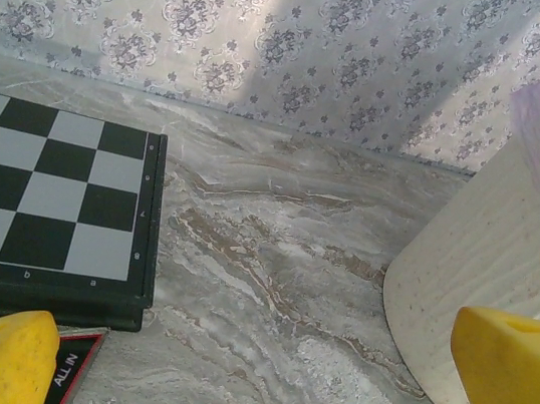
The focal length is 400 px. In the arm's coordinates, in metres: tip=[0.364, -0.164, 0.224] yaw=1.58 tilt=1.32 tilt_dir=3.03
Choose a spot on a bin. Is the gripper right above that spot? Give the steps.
Bin: pixel (493, 245)
Going straight down, the gripper lands: below the image
Gap right in the image ≈ 0.223 m
Gap up in the image ≈ 0.143 m
Image right, in the arm's axes = (cos(yaw), sin(yaw)) = (cos(1.58), sin(1.58)) = (-0.009, 1.000)
Image up, in the arm's axes = (-sin(yaw), cos(yaw)) = (-1.000, -0.009)
Move = gap right × image right + gap up × image up = 0.223 × (-0.009, 1.000) + 0.143 × (-1.000, -0.009) = (-0.145, 0.222) m
Goal = tip + move = (0.364, -0.164) + (-0.145, 0.222) = (0.219, 0.058) m
Distance to move = √((-0.145)² + 0.222²) = 0.265 m
Lined up (within 0.02 m)? 0.265 ≥ 0.02, so no
